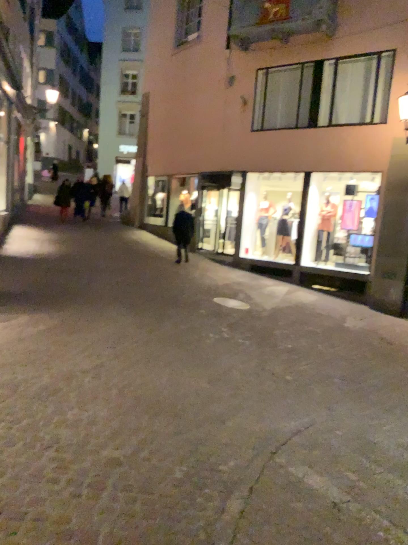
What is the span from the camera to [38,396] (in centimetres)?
335

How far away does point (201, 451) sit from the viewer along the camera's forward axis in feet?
9.75

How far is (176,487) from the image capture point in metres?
2.49

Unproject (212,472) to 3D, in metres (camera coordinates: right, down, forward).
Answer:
(0.06, 1.22, 2.72)

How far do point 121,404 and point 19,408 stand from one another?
2.37 feet

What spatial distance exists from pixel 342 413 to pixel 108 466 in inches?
103

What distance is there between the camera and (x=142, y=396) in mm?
3695

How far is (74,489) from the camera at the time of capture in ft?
7.53

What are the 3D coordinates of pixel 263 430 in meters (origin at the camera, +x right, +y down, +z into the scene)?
(0.47, 1.27, 3.55)

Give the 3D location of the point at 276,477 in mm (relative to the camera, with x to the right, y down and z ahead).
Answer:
(448, 1287, 2805)

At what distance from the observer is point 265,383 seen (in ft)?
15.5

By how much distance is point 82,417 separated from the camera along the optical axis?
3.12 meters

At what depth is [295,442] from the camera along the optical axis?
342 cm

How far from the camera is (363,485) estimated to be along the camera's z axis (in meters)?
2.89
